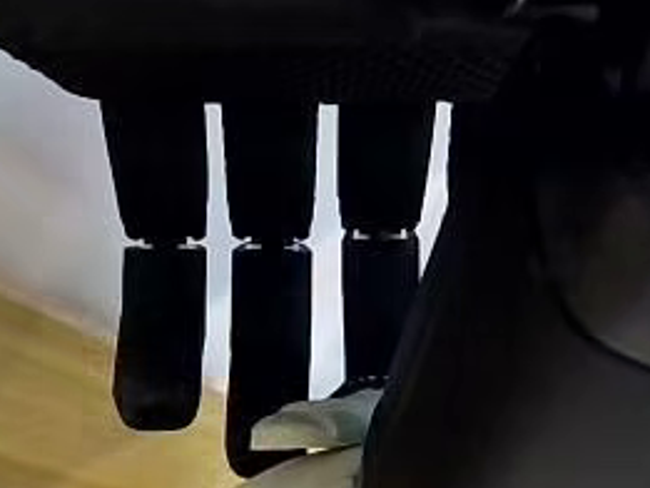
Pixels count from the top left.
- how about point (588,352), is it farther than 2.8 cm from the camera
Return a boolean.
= True
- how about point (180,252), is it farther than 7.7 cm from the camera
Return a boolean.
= True
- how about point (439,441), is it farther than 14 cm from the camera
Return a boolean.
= False
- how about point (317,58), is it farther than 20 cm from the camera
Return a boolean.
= False
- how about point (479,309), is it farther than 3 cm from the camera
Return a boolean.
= True
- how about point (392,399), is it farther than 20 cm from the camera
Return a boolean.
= False
